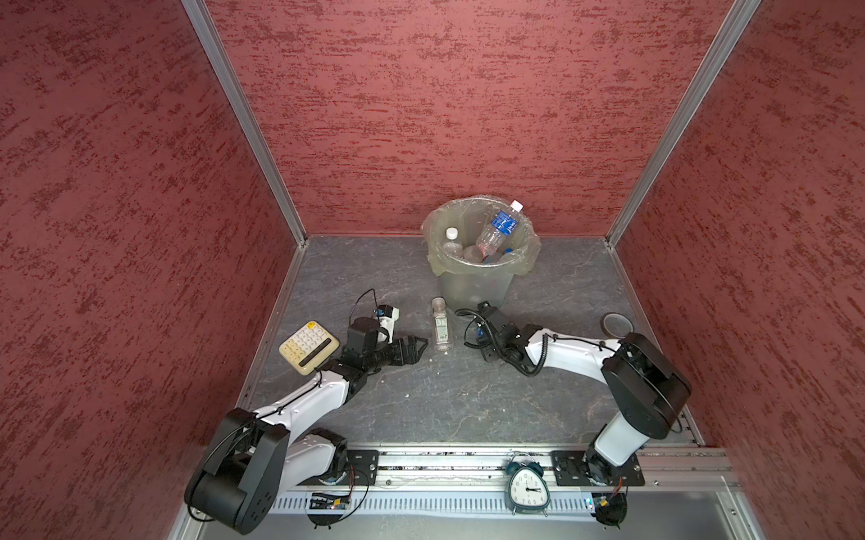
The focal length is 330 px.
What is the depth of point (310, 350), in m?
0.931
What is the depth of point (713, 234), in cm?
81.2
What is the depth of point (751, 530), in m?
0.701
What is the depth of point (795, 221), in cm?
62.3
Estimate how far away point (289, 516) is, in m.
0.715
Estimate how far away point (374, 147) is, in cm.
98.2
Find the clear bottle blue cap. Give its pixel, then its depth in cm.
(491, 260), 94.4 cm
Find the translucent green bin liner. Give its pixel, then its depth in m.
(465, 236), 1.030 m
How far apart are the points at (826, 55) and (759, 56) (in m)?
0.142
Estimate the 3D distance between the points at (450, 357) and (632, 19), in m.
0.934
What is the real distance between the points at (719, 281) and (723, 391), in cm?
26.6
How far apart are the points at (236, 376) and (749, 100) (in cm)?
143.3
